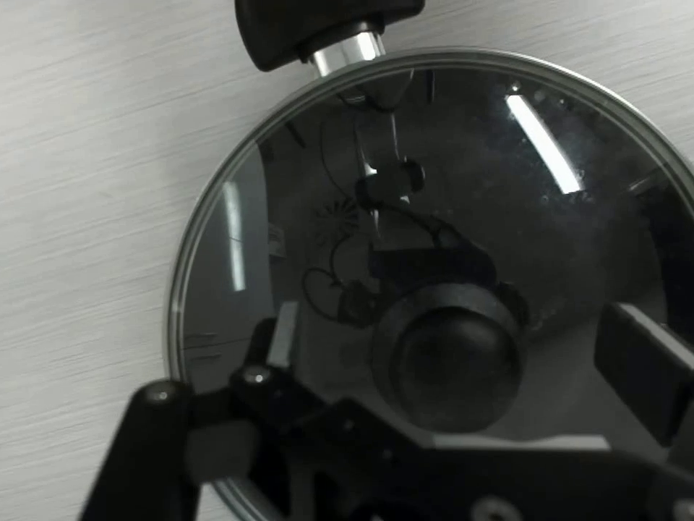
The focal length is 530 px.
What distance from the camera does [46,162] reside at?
1.171 ft

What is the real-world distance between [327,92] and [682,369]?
0.557 ft

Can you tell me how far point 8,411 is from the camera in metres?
0.378

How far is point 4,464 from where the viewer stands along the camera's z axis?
38.2cm

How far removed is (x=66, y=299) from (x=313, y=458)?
33.1 cm

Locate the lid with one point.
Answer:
(500, 166)

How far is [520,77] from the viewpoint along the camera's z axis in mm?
219

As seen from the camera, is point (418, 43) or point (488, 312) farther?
point (418, 43)

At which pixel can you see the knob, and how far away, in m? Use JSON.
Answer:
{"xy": [457, 369], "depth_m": 0.176}

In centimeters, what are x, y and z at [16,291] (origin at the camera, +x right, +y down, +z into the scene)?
(-22.8, 2.2, 36.8)

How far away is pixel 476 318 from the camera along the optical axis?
0.576 feet

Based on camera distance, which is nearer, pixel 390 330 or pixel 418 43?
pixel 390 330

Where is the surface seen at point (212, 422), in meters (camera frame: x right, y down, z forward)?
(-0.028, 0.034, 0.110)

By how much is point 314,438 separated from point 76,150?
0.332 m

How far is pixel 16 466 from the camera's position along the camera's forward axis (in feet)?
1.252

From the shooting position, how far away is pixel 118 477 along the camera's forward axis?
88 mm

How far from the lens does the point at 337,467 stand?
0.285ft

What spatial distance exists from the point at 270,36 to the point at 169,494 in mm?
200

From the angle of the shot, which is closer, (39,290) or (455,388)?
(455,388)
